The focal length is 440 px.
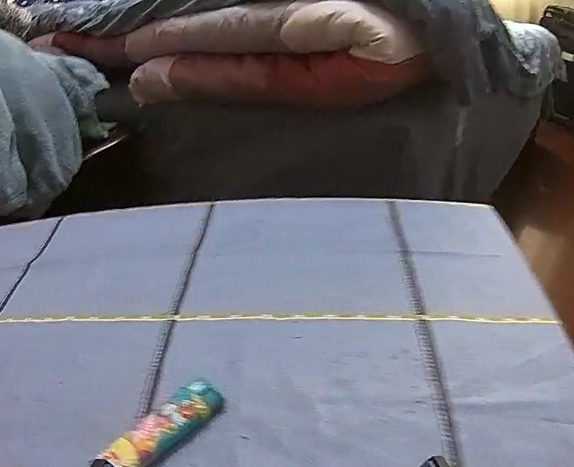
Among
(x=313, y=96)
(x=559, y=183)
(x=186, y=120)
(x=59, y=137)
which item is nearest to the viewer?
(x=313, y=96)

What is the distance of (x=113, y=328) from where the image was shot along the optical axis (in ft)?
0.914

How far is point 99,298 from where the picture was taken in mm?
308

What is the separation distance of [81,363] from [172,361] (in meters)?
0.064

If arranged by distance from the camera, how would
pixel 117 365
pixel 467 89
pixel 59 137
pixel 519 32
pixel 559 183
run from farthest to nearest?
pixel 559 183 → pixel 519 32 → pixel 59 137 → pixel 467 89 → pixel 117 365

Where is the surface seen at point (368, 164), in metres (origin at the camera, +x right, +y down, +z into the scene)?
(0.115, -0.101, 0.616)

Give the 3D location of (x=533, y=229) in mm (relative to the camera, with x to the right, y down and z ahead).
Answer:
(815, -56, 1307)

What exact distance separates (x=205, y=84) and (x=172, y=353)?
1.844ft

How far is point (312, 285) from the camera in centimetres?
30.5

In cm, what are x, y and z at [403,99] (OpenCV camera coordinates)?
(16.0, -19.5, 58.6)

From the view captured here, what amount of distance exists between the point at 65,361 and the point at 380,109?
502 mm

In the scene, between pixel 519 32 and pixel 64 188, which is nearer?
pixel 64 188

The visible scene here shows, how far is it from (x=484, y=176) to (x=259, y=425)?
3.087 feet

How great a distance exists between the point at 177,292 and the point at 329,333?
0.377ft

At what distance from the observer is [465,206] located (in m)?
0.398

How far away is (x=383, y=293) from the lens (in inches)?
11.59

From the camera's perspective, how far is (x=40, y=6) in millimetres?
1146

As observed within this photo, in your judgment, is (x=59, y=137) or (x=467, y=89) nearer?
(x=467, y=89)

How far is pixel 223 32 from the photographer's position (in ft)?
2.153

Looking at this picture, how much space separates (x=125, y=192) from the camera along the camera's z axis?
2.969 ft

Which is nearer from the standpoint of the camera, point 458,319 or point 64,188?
point 458,319

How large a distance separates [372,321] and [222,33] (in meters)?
0.566

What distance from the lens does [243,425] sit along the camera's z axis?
210 millimetres
